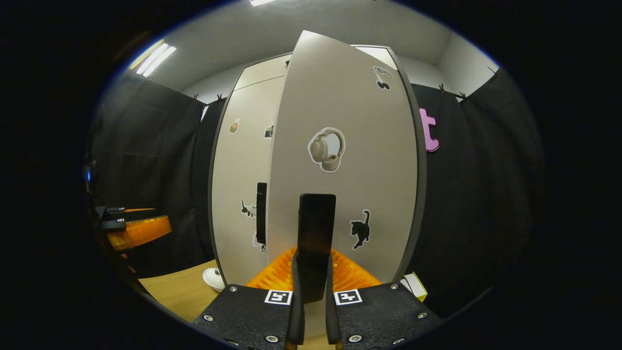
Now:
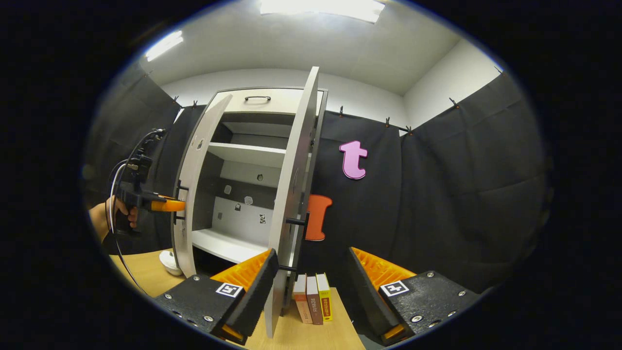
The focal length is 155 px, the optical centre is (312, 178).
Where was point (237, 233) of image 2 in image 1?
hidden
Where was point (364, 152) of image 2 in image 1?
[432, 121]
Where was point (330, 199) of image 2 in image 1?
hidden
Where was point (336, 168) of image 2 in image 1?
hidden
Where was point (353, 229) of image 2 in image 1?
[432, 210]
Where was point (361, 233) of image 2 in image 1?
[441, 214]
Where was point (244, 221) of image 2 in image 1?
hidden
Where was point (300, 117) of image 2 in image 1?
moved
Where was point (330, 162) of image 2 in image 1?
hidden
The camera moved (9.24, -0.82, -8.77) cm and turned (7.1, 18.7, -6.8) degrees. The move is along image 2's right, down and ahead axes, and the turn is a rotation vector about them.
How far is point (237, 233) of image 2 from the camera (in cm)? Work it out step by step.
In image 1: hidden, so can't triangulate
Depth by eye: about 54.3 cm
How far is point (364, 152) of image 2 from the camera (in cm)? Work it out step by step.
In image 1: (432, 121)
Lens distortion: too large to triangulate
Depth by eye: about 68.5 cm
